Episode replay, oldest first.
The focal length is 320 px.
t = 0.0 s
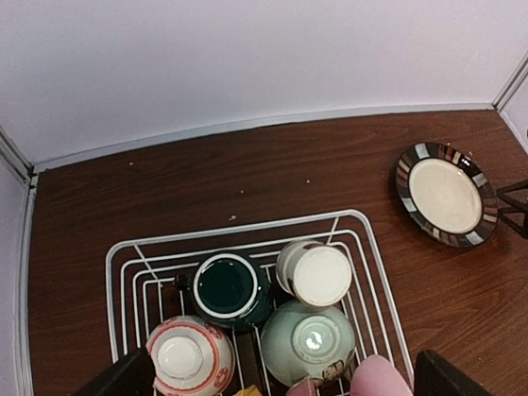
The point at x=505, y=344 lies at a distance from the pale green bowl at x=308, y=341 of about 15 inches.
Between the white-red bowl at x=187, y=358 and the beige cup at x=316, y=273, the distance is 6 inches.
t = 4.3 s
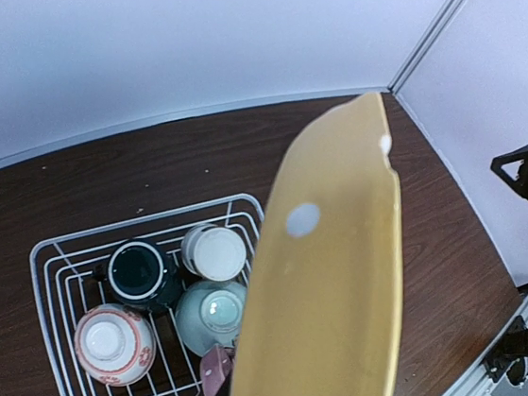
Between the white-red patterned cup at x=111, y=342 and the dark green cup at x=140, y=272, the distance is 4 inches.
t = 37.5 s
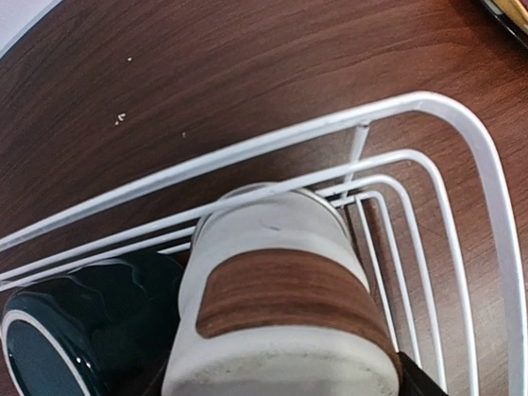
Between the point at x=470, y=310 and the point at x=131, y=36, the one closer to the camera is the point at x=470, y=310.
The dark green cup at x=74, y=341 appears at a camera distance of 4 inches.
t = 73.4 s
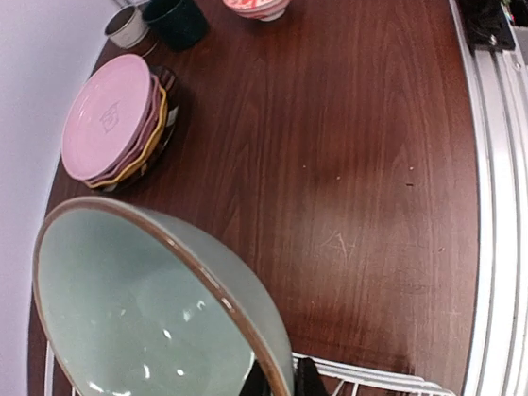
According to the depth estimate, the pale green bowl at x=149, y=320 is 5 inches from the camera.
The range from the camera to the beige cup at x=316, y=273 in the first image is 13 inches.
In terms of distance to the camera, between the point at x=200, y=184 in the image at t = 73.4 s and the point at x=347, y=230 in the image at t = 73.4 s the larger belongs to the point at x=200, y=184 in the image at t = 73.4 s.
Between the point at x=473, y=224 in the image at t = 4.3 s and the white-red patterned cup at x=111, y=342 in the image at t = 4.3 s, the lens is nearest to the white-red patterned cup at x=111, y=342 in the image at t = 4.3 s.
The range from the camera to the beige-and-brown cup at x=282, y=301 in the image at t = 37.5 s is 3 inches.
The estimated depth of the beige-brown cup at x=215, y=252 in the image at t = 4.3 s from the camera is 15 inches.
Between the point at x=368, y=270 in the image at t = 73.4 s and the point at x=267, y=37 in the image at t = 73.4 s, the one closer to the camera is the point at x=368, y=270 in the image at t = 73.4 s.
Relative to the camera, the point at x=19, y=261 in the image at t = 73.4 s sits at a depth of 19 inches.
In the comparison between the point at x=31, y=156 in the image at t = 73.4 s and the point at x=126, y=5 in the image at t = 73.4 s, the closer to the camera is the point at x=31, y=156 in the image at t = 73.4 s.
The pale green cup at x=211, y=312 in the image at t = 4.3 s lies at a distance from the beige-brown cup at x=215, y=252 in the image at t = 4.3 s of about 3 inches.
